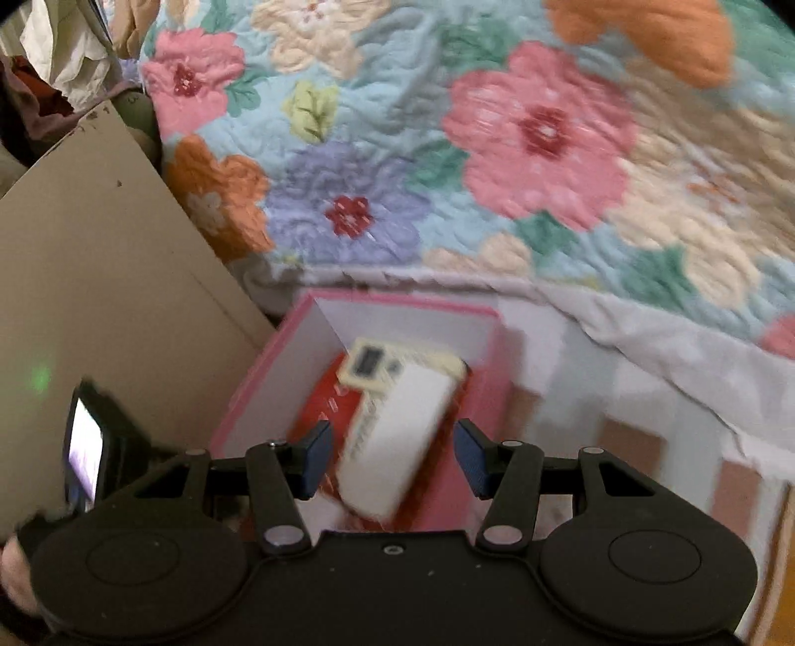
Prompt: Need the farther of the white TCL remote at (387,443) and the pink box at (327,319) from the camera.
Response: The pink box sits farther back.

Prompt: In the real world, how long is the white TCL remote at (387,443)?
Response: I'd say 15.1 cm.

